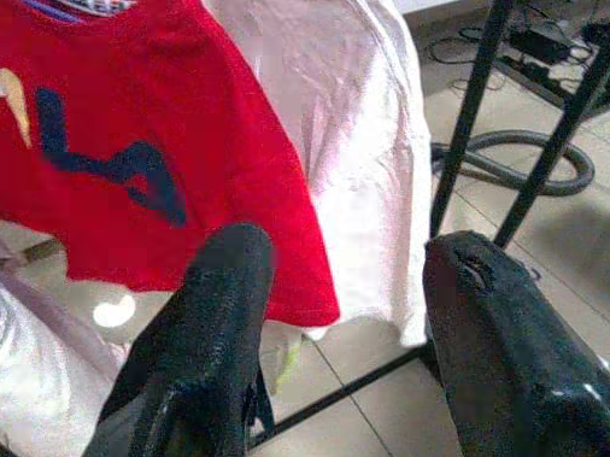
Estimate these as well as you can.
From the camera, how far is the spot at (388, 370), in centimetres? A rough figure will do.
97 cm or so.
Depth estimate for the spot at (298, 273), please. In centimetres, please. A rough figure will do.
Somewhere near 36 cm.
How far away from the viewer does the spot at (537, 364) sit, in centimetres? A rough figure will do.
The camera is 6 cm from the spot at (537, 364).
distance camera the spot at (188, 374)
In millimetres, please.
61 mm from the camera.
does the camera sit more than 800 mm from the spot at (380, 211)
No.
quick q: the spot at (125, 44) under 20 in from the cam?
Yes.
